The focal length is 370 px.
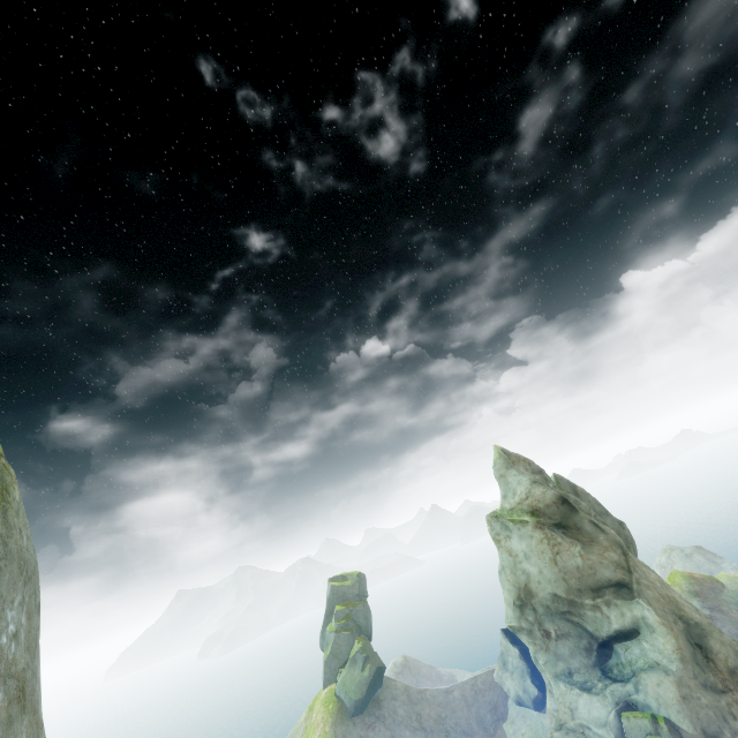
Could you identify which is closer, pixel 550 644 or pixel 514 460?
pixel 550 644

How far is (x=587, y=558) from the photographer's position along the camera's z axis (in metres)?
34.5

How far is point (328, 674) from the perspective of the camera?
57.1m

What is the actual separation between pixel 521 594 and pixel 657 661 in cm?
1065

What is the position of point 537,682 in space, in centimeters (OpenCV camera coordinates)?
(2080, 3855, 4544)

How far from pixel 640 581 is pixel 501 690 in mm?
31502

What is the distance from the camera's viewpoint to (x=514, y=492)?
135 feet

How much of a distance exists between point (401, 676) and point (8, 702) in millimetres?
89285

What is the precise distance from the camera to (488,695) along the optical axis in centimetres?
5147

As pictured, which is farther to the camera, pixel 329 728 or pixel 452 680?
pixel 452 680

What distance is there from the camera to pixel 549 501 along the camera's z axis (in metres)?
38.5

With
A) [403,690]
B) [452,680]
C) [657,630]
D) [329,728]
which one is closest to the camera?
[657,630]

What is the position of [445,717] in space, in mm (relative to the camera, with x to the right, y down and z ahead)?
(10572, 48093, 50875)

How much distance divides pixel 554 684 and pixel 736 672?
521 inches

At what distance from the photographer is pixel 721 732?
25016 mm

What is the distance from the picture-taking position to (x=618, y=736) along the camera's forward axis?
2686cm

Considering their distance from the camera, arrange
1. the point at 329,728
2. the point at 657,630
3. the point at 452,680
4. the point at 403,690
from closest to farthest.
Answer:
the point at 657,630
the point at 329,728
the point at 403,690
the point at 452,680

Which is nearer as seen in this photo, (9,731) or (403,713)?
(9,731)

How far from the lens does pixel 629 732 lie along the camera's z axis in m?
26.1

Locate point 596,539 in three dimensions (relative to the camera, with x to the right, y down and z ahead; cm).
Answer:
(2222, 1659, 3600)

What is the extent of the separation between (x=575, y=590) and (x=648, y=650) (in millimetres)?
5954

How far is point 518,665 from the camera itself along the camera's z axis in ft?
158

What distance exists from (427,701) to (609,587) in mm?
37146
